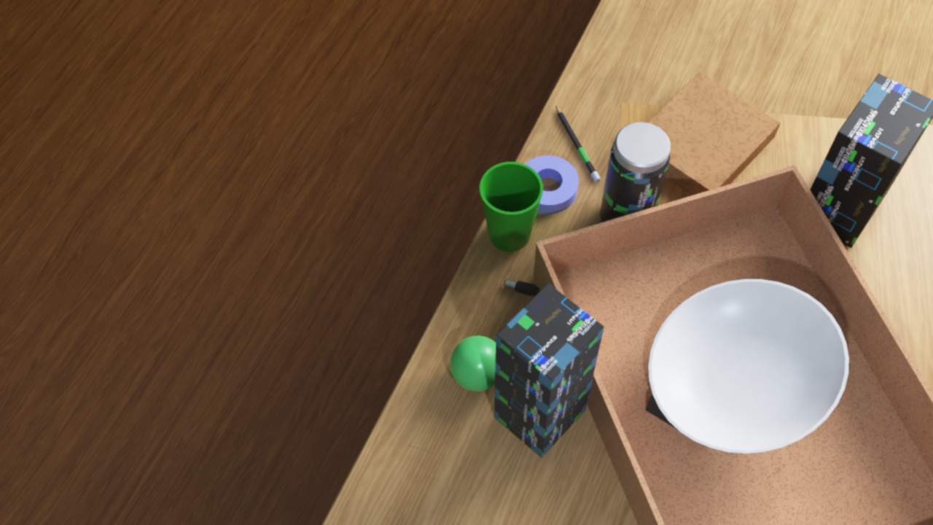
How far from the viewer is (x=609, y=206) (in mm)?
1136

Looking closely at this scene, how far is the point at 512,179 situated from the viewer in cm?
113.4

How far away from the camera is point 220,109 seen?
2.22 m

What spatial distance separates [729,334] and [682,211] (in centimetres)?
14.7

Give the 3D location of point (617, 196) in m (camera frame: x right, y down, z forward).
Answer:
(0.161, -0.070, 1.106)

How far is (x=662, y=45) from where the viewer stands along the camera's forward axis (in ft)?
4.32

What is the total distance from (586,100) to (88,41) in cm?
146.9

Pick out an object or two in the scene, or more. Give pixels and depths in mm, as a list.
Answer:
- ball (474,363): 1043 mm
- plug (522,287): 1133 mm

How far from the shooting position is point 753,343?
105.1 cm

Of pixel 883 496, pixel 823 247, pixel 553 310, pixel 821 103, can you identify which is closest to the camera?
pixel 553 310

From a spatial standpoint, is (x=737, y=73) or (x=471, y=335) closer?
(x=471, y=335)

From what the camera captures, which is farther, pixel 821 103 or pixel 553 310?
pixel 821 103

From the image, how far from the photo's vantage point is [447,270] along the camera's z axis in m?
2.01

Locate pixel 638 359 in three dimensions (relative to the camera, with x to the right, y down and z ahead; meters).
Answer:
(0.181, 0.103, 1.097)

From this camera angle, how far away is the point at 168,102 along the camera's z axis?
223.1 centimetres

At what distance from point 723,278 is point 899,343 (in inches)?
7.79

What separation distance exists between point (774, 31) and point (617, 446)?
0.62m

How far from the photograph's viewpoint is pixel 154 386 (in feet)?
6.24
